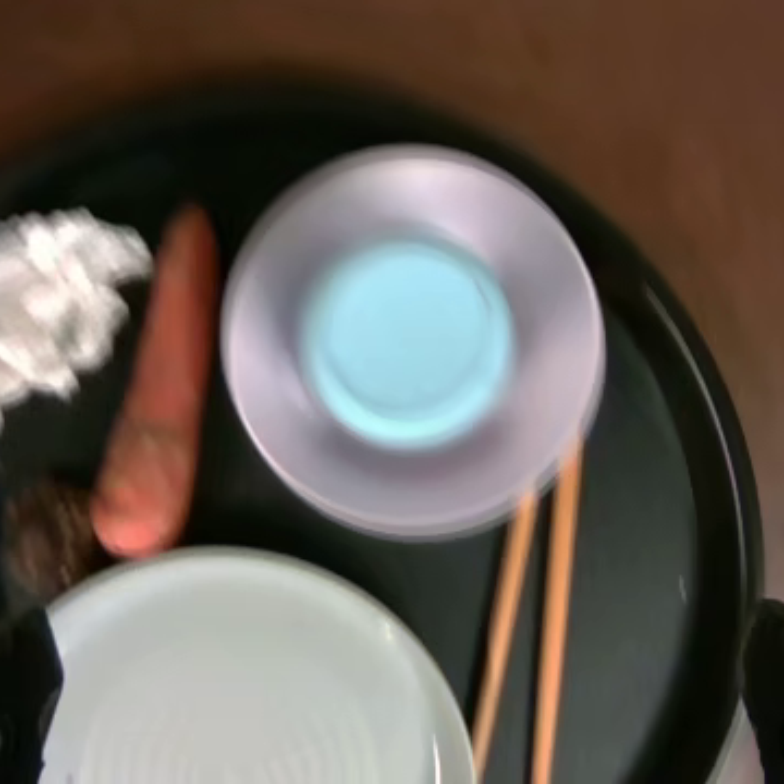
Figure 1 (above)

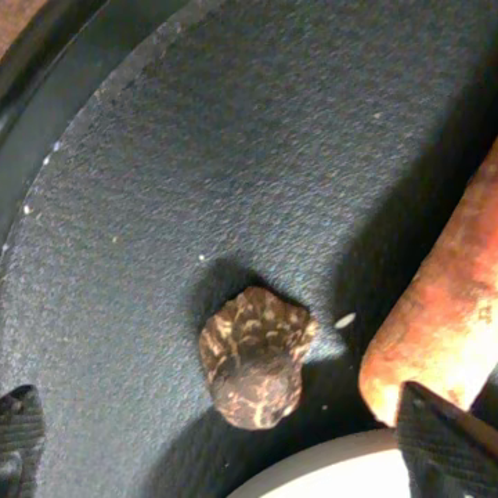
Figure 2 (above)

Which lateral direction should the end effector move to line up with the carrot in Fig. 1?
left
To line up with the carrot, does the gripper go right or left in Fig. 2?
right
